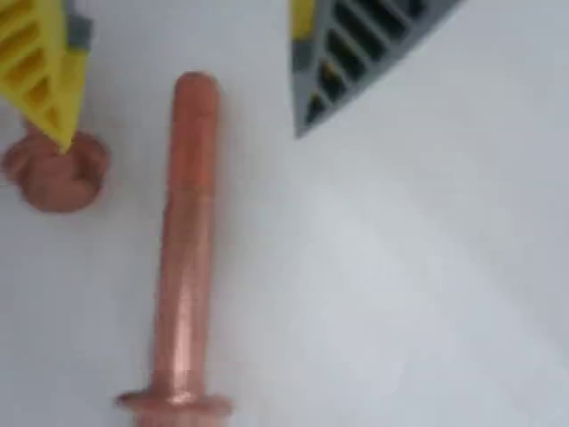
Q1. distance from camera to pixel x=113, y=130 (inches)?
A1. 6.0

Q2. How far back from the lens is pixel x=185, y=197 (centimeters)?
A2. 13.6

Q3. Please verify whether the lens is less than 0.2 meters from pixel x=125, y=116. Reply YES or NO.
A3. YES

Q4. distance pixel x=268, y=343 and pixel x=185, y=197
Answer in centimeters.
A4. 8.0

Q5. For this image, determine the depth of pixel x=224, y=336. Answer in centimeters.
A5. 17.2

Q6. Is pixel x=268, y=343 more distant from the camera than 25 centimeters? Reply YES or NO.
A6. NO

